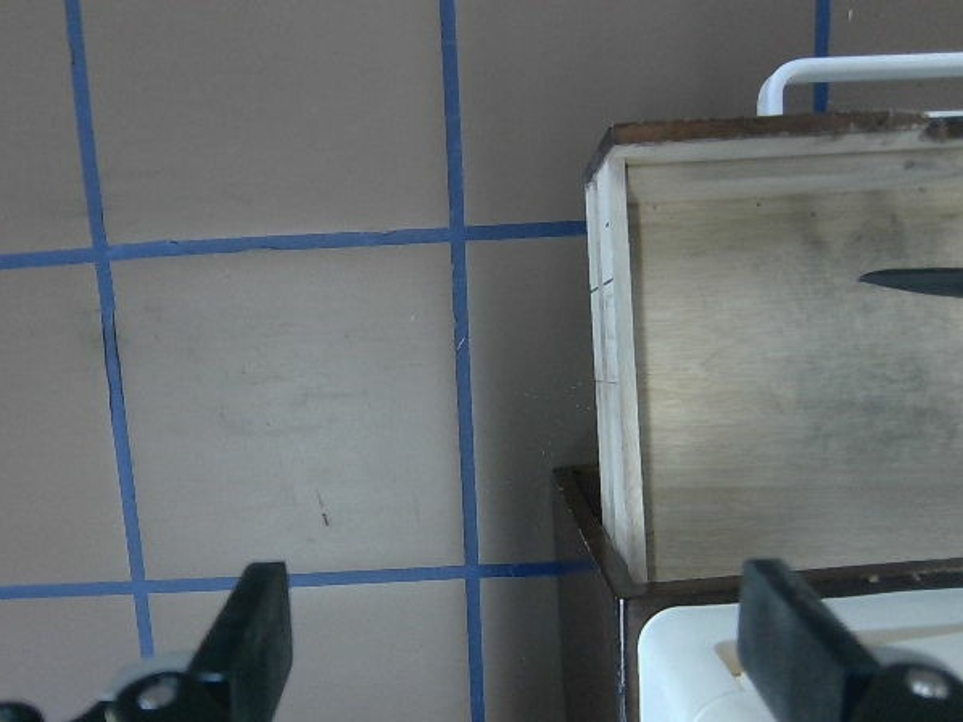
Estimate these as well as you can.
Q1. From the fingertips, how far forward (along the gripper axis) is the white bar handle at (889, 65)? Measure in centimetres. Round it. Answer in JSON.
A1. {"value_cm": 24}

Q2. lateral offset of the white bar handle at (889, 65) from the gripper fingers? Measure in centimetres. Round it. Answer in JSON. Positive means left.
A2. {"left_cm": -19}

